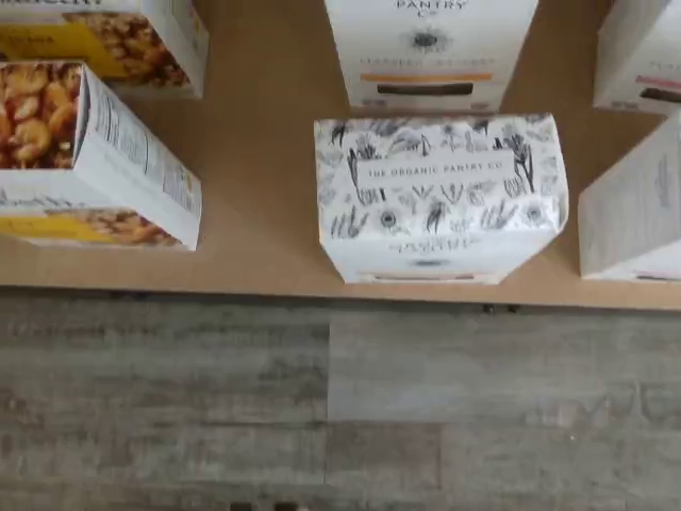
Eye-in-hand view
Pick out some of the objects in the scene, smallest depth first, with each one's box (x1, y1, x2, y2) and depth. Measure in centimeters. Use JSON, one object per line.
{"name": "white patterned box", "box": [315, 115, 569, 284], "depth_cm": 31.6}
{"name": "nut snack box", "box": [0, 61, 202, 250], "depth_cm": 32.1}
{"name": "plain white box", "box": [579, 113, 681, 281], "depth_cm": 38.4}
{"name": "plain white box", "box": [595, 0, 681, 115], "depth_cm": 42.4}
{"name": "plain white box", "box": [326, 0, 537, 112], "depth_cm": 42.6}
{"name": "nut snack box", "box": [0, 0, 209, 97], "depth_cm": 44.8}

